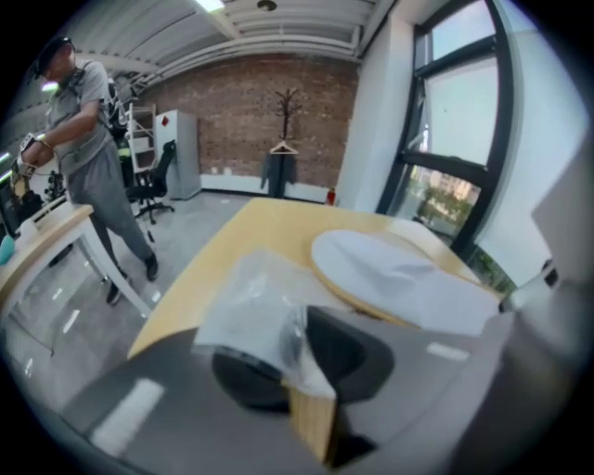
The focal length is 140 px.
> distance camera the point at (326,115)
1737 millimeters
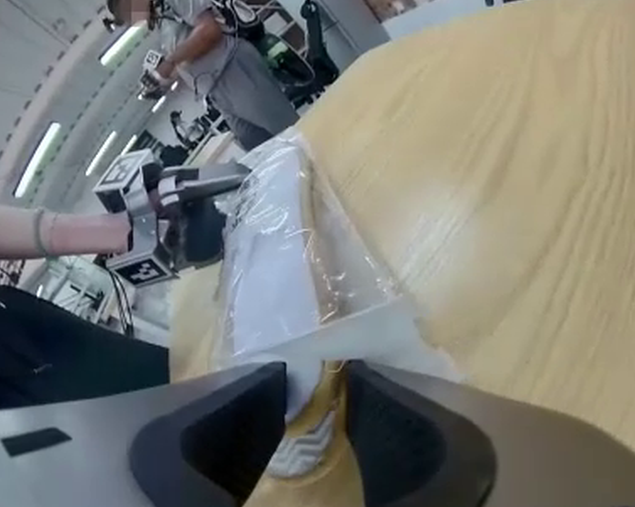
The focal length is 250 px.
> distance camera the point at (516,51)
145 millimeters
